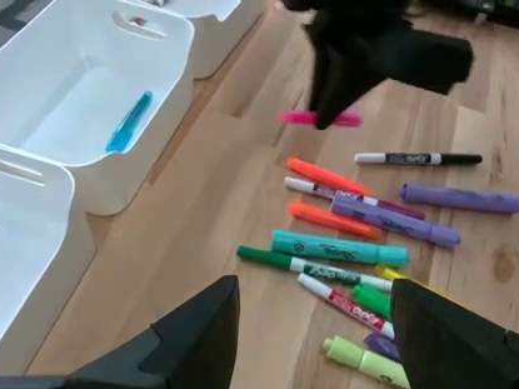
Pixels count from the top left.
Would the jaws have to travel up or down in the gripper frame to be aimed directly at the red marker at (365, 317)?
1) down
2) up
1
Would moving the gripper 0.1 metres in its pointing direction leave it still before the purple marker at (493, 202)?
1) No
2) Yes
2
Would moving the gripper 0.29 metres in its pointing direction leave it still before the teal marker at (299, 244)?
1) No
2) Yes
1
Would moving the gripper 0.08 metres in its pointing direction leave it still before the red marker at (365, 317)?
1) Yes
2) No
1
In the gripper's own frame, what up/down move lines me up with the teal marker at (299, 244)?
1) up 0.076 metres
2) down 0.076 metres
2
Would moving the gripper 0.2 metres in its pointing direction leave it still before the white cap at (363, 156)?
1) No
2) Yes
2
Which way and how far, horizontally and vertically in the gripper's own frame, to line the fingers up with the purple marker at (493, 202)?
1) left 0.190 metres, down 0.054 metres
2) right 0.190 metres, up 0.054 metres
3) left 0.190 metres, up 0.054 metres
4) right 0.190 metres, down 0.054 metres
4
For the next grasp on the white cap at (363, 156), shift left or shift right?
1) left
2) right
2
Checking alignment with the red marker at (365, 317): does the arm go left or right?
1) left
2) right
2
